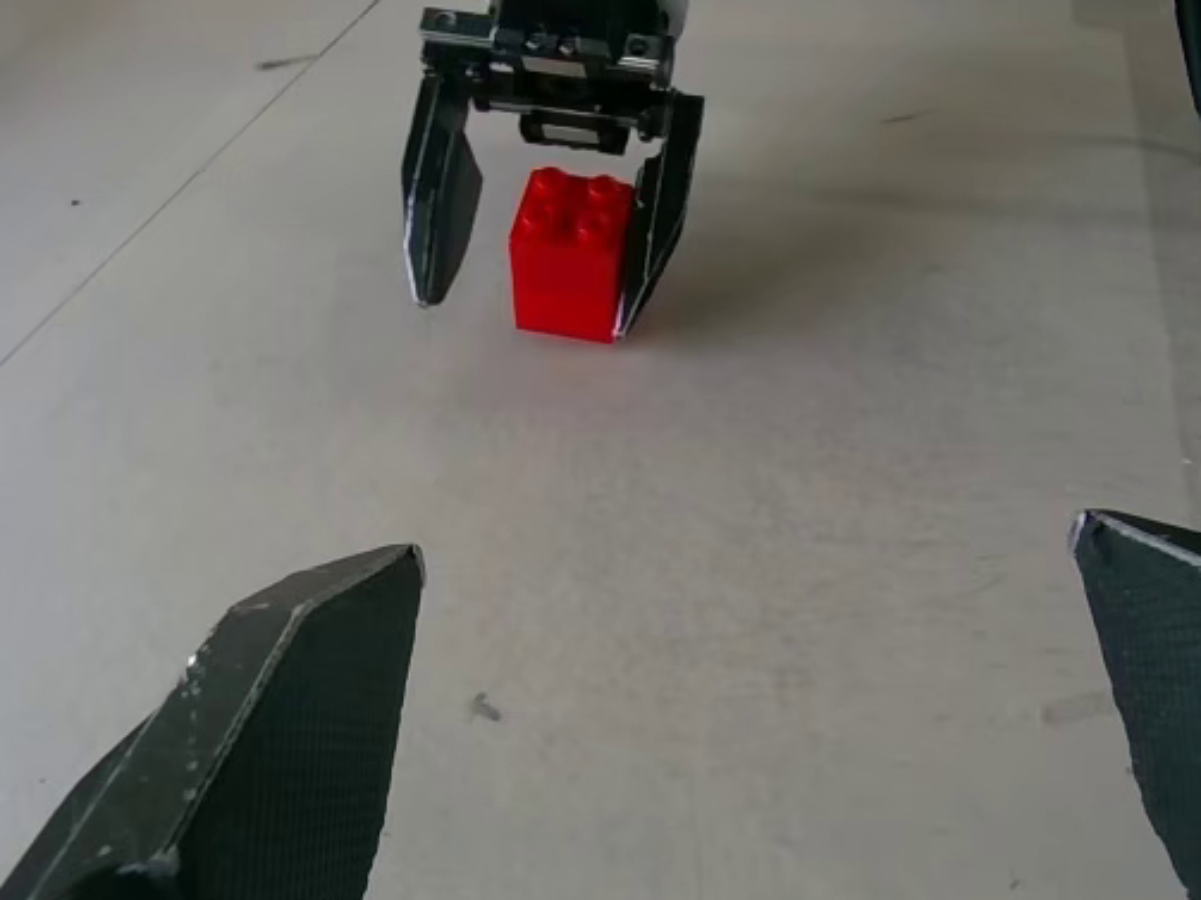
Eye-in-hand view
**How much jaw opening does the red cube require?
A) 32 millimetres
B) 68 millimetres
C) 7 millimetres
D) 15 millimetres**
A

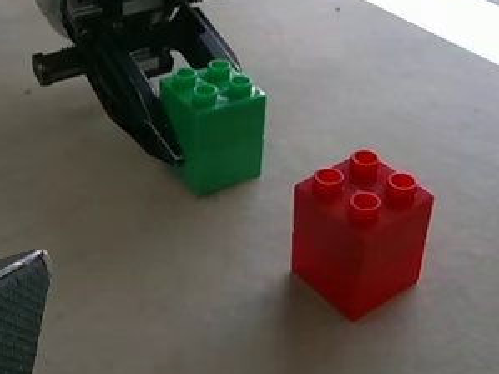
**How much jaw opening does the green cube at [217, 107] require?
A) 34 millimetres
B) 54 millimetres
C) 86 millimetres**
A

